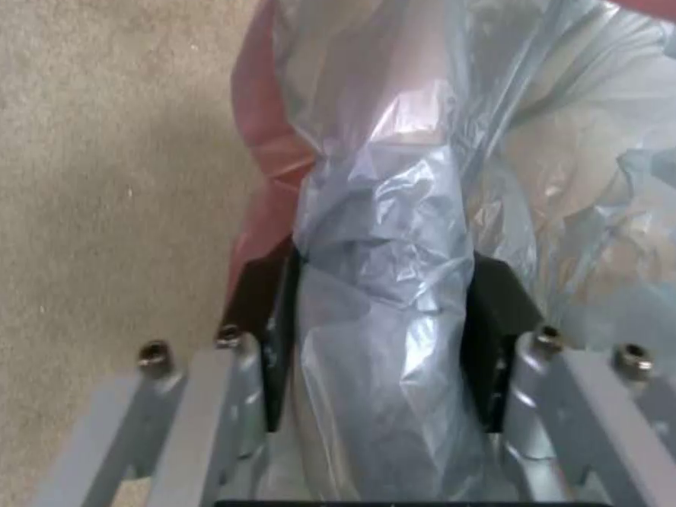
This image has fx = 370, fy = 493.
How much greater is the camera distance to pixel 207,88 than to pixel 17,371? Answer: Approximately 7.0 centimetres
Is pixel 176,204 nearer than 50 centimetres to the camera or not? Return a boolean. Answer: True
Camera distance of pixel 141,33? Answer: Approximately 34.3 centimetres
